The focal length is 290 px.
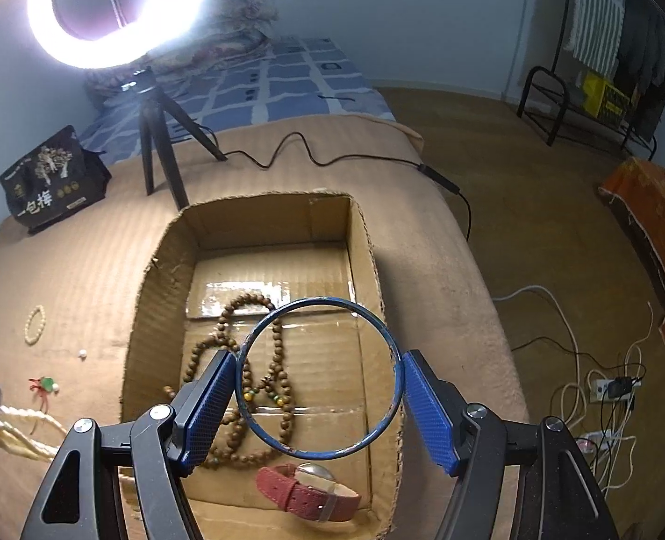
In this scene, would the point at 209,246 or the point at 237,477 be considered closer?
the point at 237,477

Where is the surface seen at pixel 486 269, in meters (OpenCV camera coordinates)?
(0.394, -0.004, 0.661)

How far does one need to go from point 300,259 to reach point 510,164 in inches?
43.31

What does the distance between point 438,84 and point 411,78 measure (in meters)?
0.173

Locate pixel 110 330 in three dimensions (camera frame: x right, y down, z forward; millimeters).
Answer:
(-236, 63, 234)

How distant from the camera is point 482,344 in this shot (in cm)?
23.0

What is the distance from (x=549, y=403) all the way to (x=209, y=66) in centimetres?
140.3

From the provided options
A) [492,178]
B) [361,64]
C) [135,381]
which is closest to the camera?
[135,381]

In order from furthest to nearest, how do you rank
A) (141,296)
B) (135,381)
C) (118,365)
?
(118,365), (141,296), (135,381)

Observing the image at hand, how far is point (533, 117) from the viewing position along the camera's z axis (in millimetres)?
1245

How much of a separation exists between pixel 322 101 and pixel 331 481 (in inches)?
24.50

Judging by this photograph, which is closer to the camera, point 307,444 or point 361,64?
point 307,444

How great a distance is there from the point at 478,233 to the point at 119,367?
2.734 ft

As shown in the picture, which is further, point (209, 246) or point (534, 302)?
point (534, 302)

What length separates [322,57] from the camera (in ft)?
2.607

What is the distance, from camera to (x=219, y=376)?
0.093 m

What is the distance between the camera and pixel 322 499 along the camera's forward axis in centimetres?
11.5

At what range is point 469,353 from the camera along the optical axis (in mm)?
225

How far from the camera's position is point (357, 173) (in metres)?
0.360

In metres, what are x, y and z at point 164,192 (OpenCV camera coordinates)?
(-0.245, -0.116, 0.359)

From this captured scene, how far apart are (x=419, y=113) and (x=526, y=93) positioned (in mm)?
750

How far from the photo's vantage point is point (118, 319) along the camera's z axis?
0.241 meters

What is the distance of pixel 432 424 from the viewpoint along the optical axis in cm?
7.5
